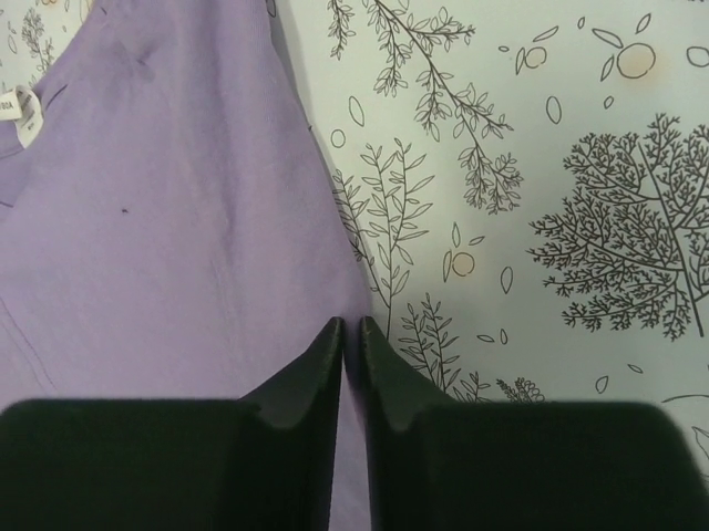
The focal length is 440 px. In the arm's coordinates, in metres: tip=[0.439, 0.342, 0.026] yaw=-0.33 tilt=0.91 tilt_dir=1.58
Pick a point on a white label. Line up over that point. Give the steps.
White label: at (28, 126)
Where the gripper would land: (351, 326)
Offset right in the image ≈ -0.187 m
Offset up in the image ≈ 0.092 m
Image right, in the arm's axes = (cos(yaw), sin(yaw)) = (cos(-0.33), sin(-0.33)) = (0.946, -0.324)
Image up, in the arm's axes = (-sin(yaw), cos(yaw)) = (0.324, 0.946)
Move = offset right × image right + offset up × image up = -0.187 × (0.946, -0.324) + 0.092 × (0.324, 0.946) = (-0.147, 0.148) m
Goal = tip + move = (0.439, 0.342) + (-0.147, 0.148) = (0.292, 0.490) m
Length of the move = √((-0.147)² + 0.148²) = 0.209 m
Lined up already (within 0.02 m)? 0.209 ≥ 0.02, so no
